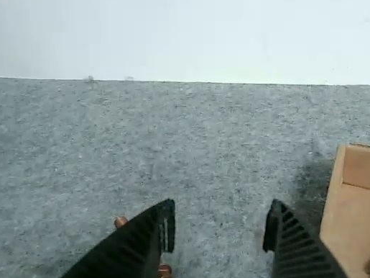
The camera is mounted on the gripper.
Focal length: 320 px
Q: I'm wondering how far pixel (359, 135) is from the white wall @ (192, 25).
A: approx. 0.243 m
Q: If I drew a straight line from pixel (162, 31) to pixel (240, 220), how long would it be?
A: approx. 0.288 m
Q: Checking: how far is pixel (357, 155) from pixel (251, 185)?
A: approx. 0.088 m
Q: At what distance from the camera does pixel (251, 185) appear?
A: approx. 0.282 m
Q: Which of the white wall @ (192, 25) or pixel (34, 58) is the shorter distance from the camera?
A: the white wall @ (192, 25)
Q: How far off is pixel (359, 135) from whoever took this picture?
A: approx. 0.328 m
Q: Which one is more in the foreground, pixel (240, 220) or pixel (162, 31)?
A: pixel (240, 220)
